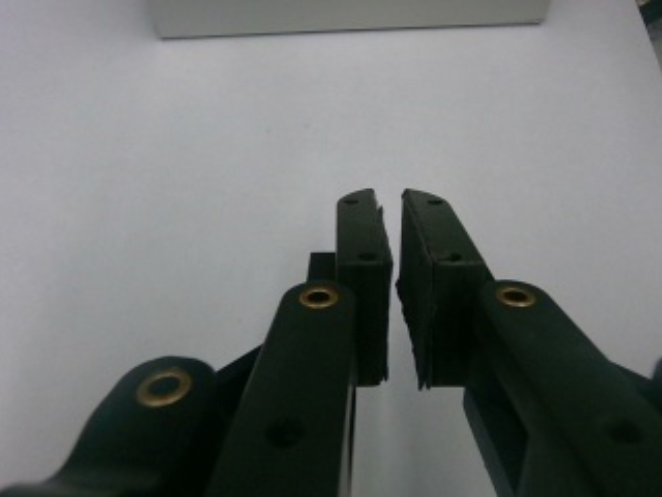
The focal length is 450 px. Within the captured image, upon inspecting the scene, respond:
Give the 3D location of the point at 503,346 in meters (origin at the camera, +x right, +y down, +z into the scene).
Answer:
(0.025, 0.014, 0.063)

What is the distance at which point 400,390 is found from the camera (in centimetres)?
12.2

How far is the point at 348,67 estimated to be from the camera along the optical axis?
0.580 feet

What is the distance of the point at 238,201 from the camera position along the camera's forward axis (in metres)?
0.149

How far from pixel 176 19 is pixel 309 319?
162 mm

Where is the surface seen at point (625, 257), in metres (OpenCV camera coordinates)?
(0.096, 0.003, 0.140)

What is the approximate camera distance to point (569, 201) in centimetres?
14.9

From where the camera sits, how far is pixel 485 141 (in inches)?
6.33

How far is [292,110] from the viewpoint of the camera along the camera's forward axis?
0.545ft

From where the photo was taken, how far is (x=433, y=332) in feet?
0.270

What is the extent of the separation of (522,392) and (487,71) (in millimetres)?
154

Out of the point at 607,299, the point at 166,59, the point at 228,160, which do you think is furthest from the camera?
the point at 166,59

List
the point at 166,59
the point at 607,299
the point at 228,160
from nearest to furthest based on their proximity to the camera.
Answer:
the point at 607,299 < the point at 228,160 < the point at 166,59

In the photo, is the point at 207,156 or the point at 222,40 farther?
the point at 222,40

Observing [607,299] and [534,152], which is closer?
[607,299]

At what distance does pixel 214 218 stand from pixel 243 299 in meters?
0.030

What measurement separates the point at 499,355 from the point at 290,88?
0.137 m

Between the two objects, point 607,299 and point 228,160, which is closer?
point 607,299

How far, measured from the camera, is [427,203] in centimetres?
9.9

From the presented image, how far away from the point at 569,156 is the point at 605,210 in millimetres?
24

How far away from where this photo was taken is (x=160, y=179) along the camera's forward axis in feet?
0.501

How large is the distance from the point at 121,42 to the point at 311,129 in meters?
0.088

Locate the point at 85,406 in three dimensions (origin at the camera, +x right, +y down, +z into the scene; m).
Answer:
(-0.064, 0.041, 0.121)
